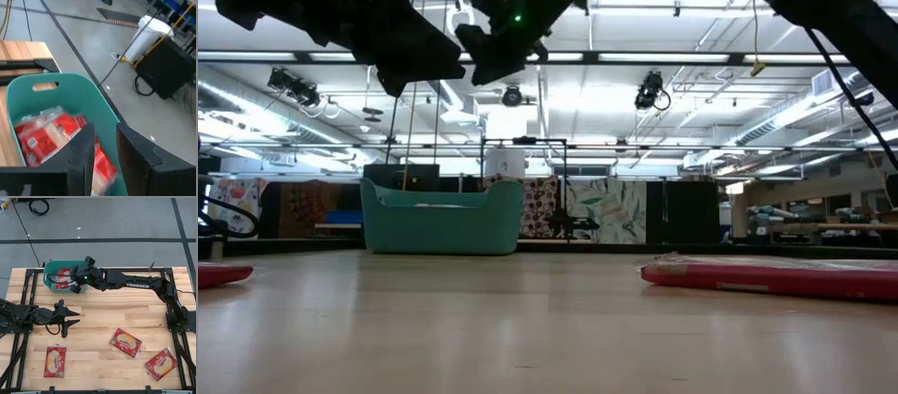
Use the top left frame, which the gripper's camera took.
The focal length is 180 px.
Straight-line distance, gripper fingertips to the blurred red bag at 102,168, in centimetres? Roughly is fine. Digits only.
24
